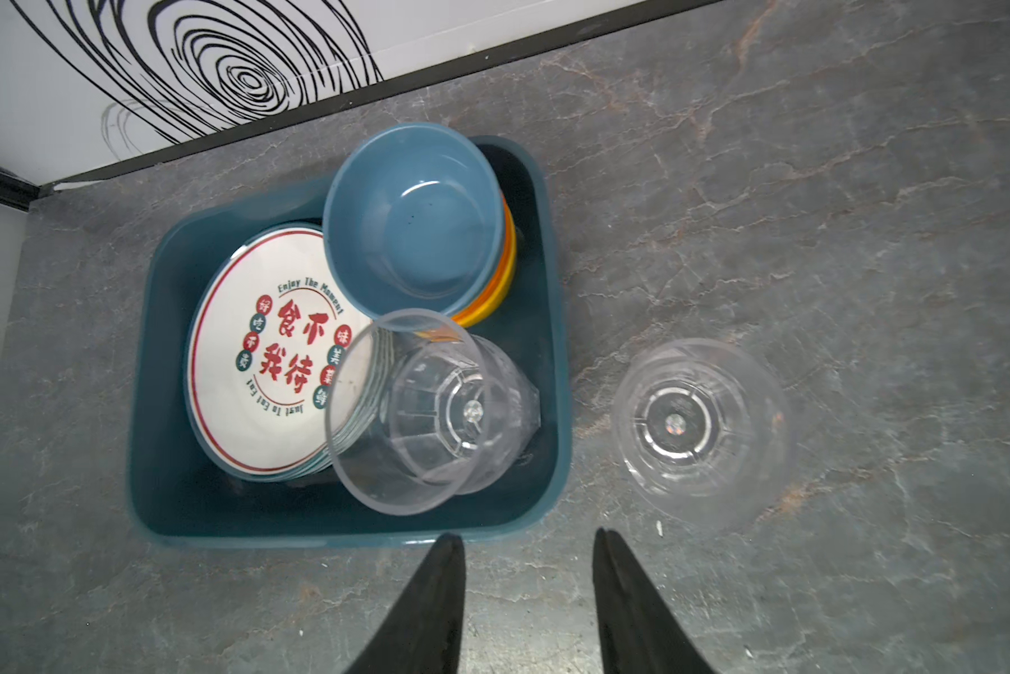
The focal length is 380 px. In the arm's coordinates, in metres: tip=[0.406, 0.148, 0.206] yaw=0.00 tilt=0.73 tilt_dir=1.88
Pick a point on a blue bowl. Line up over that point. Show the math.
Blue bowl: pixel (414, 215)
Going straight down, the gripper lands at: (590, 467)
Gap right in the picture: about -0.110 m
Gap up in the picture: about 0.164 m
Picture right, in the arm's axes = (cos(yaw), sin(yaw)) = (cos(0.00), sin(0.00)) = (1.000, 0.000)
Picture up, in the arm's axes = (-sin(yaw), cos(yaw)) = (0.000, 1.000)
Move = gap right * picture right + gap up * picture up = -0.110 * (1.000, 0.000) + 0.164 * (0.000, 1.000) = (-0.110, 0.164) m
New position = tip + move = (0.406, 0.148) + (-0.110, 0.164) = (0.296, 0.312) m
Length of the move = sqrt((-0.110)^2 + 0.164^2) = 0.197 m
Lined up before moving (within 0.02 m)? 0.197 >= 0.02, so no
